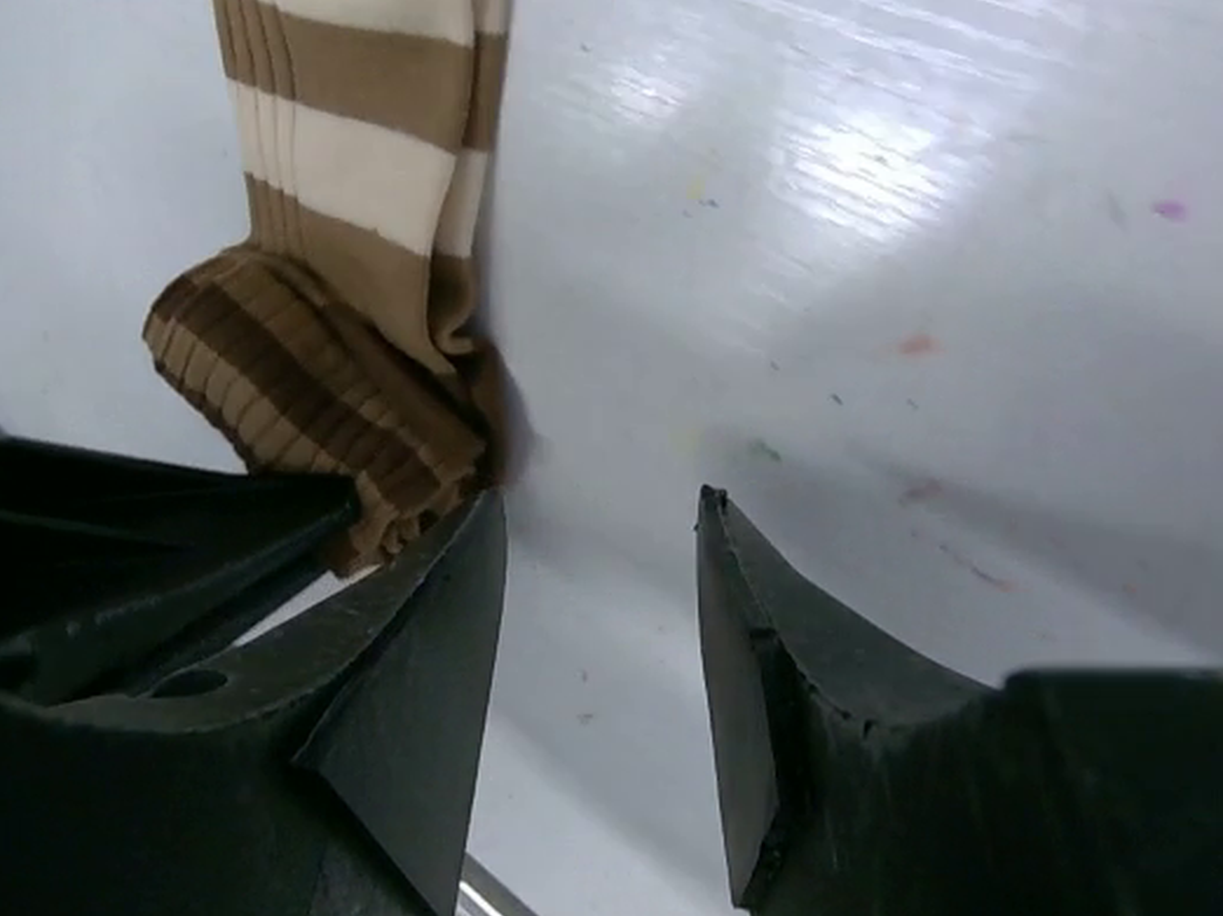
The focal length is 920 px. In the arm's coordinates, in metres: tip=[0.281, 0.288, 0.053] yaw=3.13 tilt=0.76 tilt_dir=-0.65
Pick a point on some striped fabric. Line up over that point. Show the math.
Striped fabric: at (322, 345)
Going straight down, the gripper lands at: (732, 423)
Error right in the image ≈ -0.097 m
Error up in the image ≈ 0.001 m
Image right, in the arm's axes = (cos(yaw), sin(yaw)) = (cos(3.13), sin(3.13)) = (-1.000, 0.012)
Image up, in the arm's axes = (-sin(yaw), cos(yaw)) = (-0.012, -1.000)
Move = error right × image right + error up × image up = -0.097 × (-1.000, 0.012) + 0.001 × (-0.012, -1.000) = (0.097, -0.002) m
Goal = tip + move = (0.281, 0.288) + (0.097, -0.002) = (0.378, 0.286) m
Length of the move = √(0.097² + (-0.002)²) = 0.097 m
Lined up before the move (within 0.02 m)? 0.097 ≥ 0.02, so no
